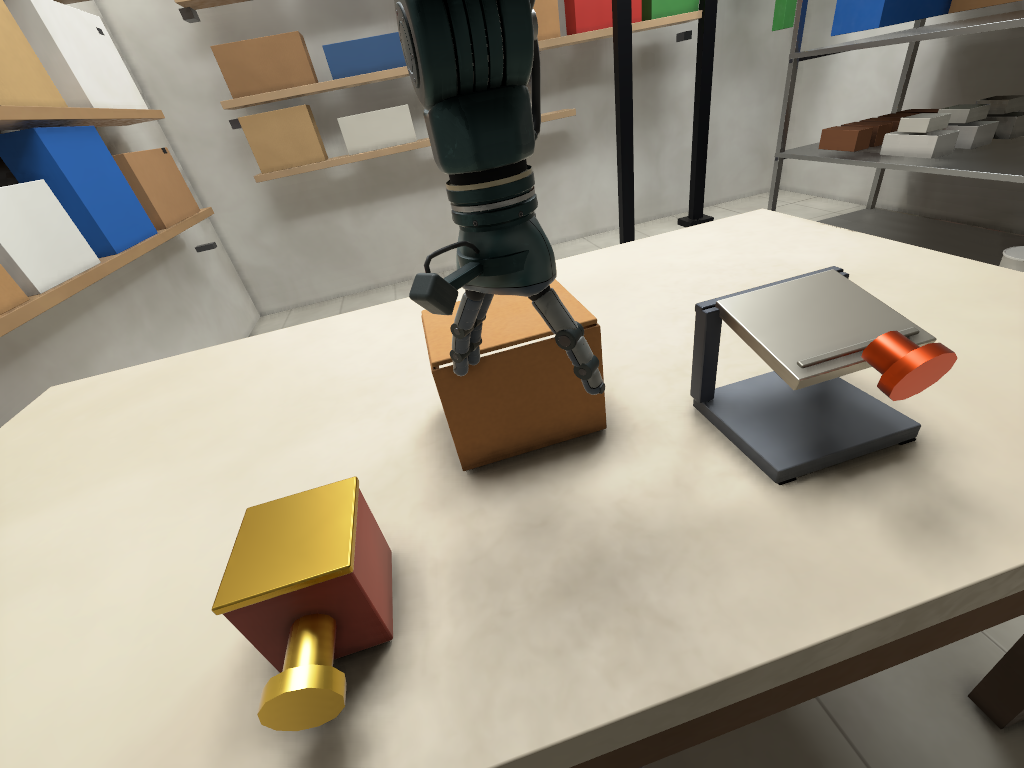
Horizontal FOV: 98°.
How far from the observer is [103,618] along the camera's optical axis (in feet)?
1.409

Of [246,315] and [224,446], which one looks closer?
[224,446]

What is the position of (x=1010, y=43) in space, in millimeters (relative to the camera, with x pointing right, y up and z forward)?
(2672, 1825, 2370)

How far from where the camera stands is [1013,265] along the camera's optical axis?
1.829m

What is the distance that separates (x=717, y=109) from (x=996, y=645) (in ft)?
12.813

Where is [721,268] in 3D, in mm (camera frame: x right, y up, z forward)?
(411, 227, 868)

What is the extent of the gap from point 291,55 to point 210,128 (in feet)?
2.675

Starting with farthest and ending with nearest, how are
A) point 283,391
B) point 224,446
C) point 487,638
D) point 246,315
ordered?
1. point 246,315
2. point 283,391
3. point 224,446
4. point 487,638

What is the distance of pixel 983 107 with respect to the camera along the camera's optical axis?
6.816 feet

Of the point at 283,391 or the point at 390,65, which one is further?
the point at 390,65

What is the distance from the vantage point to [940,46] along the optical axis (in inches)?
104.76

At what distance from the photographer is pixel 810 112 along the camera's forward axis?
141.14 inches

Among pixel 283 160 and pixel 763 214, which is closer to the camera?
pixel 763 214

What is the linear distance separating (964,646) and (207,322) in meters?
3.501

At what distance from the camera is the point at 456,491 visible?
49.1cm

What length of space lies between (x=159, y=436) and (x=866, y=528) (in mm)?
914

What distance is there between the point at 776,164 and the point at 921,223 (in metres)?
0.964

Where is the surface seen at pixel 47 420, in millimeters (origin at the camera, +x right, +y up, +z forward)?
(-849, -67, 808)

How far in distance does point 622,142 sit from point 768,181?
1.980 m

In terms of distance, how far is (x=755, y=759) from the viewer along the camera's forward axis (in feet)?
2.866

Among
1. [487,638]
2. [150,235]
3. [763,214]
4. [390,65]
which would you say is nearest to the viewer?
[487,638]

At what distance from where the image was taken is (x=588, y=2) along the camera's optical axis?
9.029 ft

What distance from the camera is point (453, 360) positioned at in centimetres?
39.7
